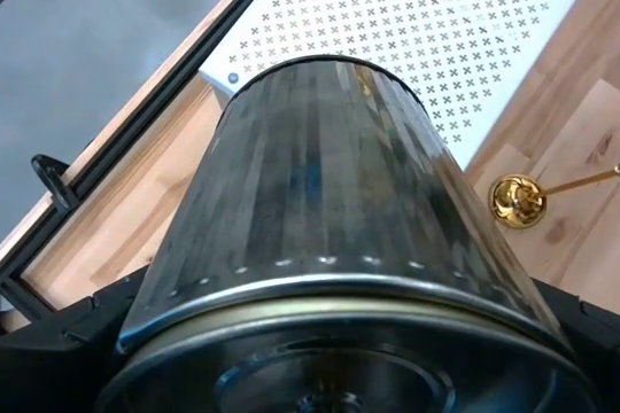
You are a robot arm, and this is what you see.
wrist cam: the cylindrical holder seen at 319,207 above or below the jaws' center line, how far 33 millimeters up.
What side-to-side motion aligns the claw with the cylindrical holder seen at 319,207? 4 millimeters to the left.
